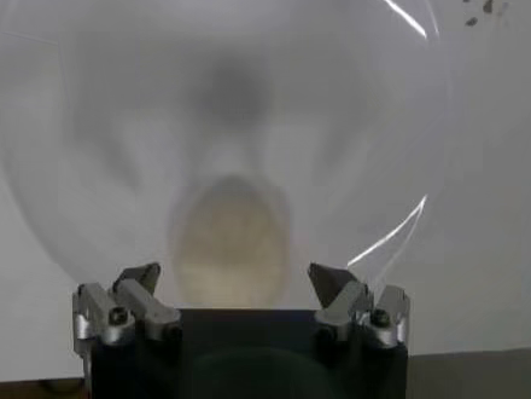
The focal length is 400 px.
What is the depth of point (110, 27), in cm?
27.2
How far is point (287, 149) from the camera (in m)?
0.305
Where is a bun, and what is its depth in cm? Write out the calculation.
Pixel: (228, 238)
Endpoints: (177, 241), (288, 254)
Span in pixels = sqrt((288 - 177)^2 + (254 - 241)^2) = 112 px
Real span: about 8.6 cm
Distance from the camera = focal length * real span / span in pixels = 400 * 8.6 / 112 = 30.7 cm
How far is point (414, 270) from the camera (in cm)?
33.8
